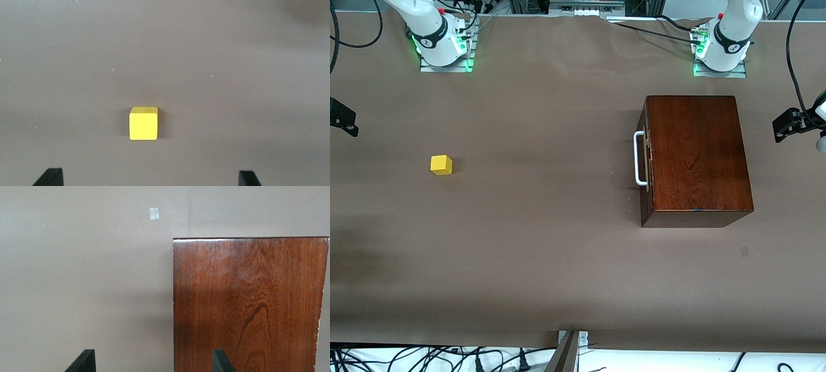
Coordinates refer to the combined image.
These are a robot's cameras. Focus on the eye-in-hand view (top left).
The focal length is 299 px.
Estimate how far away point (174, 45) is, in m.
0.56
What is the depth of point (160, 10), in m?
0.55
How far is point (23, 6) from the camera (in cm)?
55.6
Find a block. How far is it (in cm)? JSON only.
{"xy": [144, 124], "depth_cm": 52.8}
